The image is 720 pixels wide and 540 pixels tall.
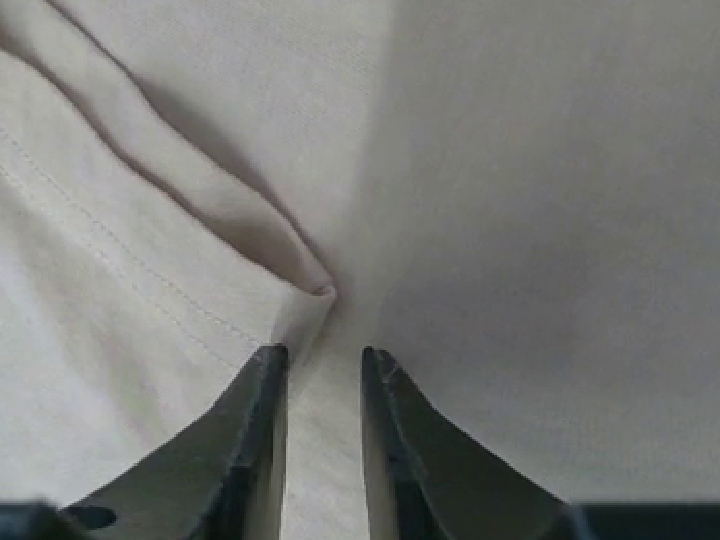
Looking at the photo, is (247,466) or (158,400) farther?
(158,400)

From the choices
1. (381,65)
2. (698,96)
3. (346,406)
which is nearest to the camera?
(698,96)

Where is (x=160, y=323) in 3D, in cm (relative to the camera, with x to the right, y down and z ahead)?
(-4.3, 1.2, 17.5)

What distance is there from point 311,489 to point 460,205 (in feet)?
0.23

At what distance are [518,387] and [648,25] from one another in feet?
0.20

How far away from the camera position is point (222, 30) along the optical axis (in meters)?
0.15

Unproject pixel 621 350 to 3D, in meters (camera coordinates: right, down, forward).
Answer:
(0.042, 0.013, 0.131)

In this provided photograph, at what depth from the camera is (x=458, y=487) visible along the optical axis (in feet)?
0.28

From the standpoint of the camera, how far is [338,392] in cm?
16.0

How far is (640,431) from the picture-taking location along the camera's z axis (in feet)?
0.44

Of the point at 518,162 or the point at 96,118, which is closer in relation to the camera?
the point at 518,162

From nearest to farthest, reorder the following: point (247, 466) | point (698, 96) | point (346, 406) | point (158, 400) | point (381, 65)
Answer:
point (247, 466), point (698, 96), point (381, 65), point (346, 406), point (158, 400)

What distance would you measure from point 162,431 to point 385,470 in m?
0.11

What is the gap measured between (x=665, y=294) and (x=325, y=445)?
0.07m

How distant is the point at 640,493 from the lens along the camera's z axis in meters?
0.14

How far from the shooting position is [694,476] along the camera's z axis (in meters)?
0.13

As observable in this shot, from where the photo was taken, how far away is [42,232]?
0.600 ft

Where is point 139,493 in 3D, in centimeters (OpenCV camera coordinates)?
(-2.2, 2.3, 8.2)

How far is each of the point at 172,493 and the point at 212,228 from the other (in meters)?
0.09

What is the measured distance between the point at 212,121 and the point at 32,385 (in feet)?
0.32

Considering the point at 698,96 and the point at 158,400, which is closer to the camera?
the point at 698,96

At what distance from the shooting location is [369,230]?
0.483 ft

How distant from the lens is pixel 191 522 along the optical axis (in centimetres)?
7.2
